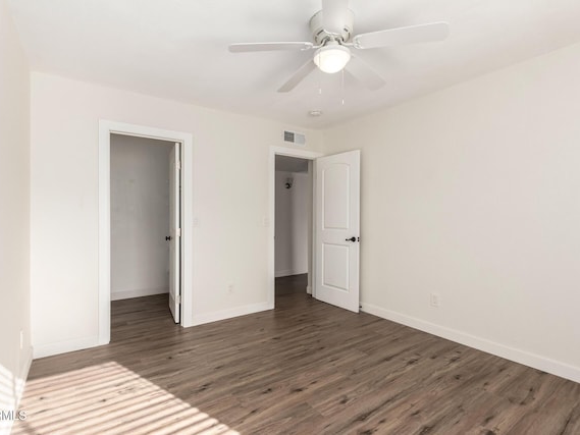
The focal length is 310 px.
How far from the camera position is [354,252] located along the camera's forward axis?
3962mm

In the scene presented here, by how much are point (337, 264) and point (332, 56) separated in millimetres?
2830

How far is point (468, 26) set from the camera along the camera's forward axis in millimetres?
2075

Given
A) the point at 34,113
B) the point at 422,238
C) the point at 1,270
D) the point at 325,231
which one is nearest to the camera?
the point at 1,270

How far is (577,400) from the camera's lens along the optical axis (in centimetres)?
213

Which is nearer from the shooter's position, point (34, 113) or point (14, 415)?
point (14, 415)

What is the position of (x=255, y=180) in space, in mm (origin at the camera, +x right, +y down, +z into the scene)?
(-441, -462, 3927)

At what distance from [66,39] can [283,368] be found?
9.54 ft

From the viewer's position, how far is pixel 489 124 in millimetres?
2822

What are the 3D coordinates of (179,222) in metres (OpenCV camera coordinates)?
(-1.23, 0.06, 3.44)

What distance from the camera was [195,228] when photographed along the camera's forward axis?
11.4 ft

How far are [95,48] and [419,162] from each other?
3.10 meters

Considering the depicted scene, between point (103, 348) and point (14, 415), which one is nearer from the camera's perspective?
point (14, 415)

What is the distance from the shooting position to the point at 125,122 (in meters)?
3.03

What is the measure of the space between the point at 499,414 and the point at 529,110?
2267 millimetres

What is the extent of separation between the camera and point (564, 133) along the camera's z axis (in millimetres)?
2427

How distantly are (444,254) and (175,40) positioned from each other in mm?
3010

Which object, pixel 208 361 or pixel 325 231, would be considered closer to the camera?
pixel 208 361

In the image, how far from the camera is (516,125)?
267cm

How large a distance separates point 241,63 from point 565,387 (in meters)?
3.40

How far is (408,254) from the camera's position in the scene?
3.50 m

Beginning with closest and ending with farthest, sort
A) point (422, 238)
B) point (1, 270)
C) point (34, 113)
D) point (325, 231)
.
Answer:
point (1, 270) < point (34, 113) < point (422, 238) < point (325, 231)

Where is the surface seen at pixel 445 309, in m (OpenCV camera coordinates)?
(1.54, 0.91, 3.15)
